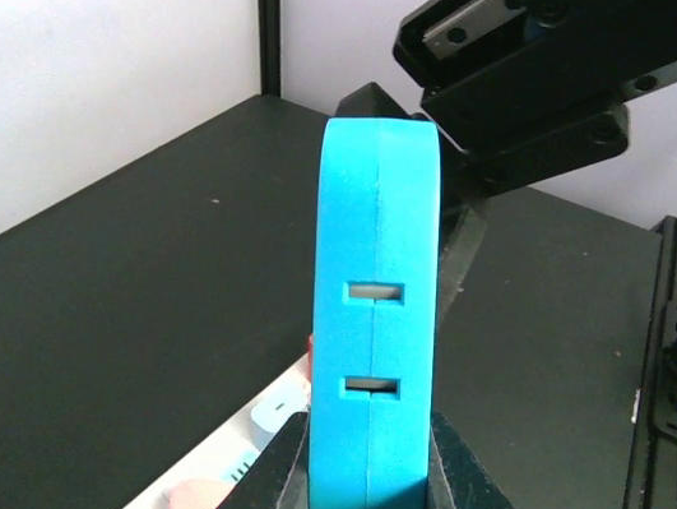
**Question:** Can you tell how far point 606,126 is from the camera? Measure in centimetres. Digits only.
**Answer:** 14.8

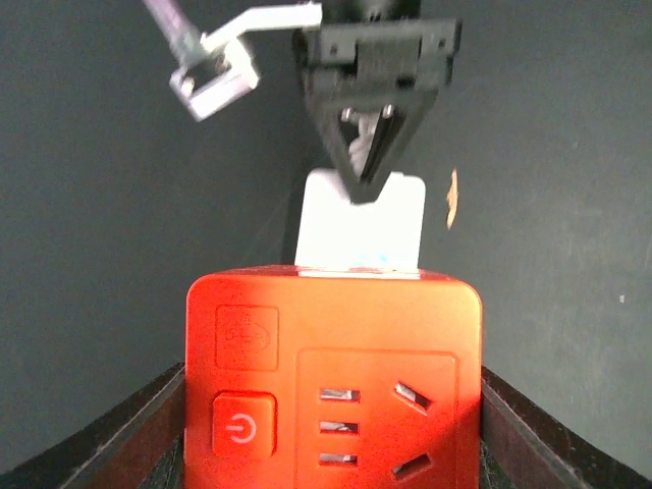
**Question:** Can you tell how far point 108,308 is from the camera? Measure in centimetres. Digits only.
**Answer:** 30.9

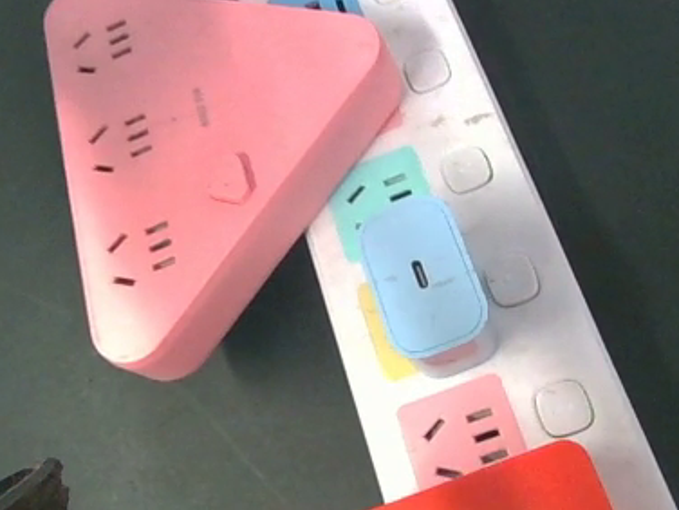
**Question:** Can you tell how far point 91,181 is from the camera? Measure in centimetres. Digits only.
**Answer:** 23.9

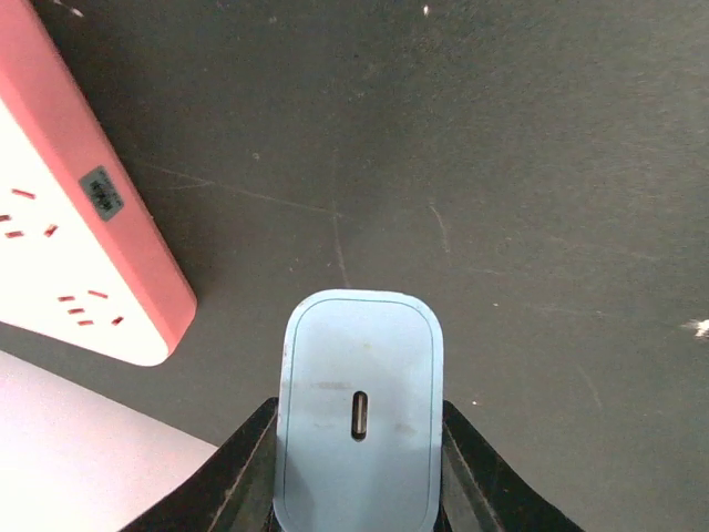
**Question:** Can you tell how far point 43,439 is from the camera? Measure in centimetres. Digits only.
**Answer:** 33.7

